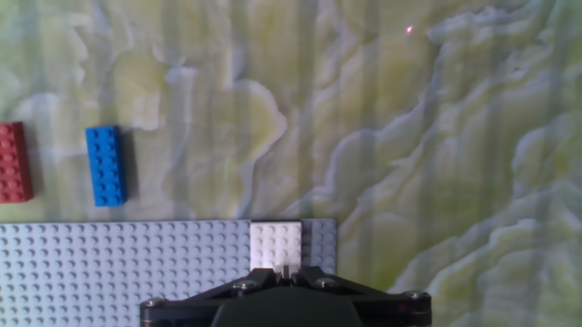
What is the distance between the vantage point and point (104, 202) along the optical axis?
245 millimetres

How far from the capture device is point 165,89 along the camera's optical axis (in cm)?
24.7

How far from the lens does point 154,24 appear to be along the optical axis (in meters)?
0.240

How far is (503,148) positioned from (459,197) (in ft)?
0.137

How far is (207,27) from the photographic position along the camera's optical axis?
9.52 inches

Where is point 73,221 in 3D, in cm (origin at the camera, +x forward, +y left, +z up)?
(25.8, 13.8, -3.8)

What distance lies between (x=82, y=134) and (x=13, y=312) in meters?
0.127

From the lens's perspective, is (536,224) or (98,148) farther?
(536,224)

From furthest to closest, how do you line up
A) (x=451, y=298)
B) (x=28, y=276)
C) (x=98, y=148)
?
(x=451, y=298) > (x=28, y=276) > (x=98, y=148)

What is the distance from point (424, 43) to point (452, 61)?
2.1 centimetres

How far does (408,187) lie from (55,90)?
0.224 metres

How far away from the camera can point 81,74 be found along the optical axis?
0.242 metres

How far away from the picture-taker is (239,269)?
269 mm

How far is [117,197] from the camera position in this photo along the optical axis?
0.247 metres

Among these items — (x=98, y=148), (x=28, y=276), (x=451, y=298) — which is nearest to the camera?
(x=98, y=148)

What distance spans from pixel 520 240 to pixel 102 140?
0.276 metres

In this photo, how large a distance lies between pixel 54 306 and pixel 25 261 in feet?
0.113

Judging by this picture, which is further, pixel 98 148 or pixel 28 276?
pixel 28 276

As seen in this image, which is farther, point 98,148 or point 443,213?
point 443,213

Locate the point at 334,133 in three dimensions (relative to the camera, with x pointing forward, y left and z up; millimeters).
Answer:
(258, -26, 16)

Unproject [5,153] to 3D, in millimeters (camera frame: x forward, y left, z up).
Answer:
(239, 168, 4)

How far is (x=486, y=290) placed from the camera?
0.935ft

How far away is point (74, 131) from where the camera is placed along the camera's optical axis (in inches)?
9.77
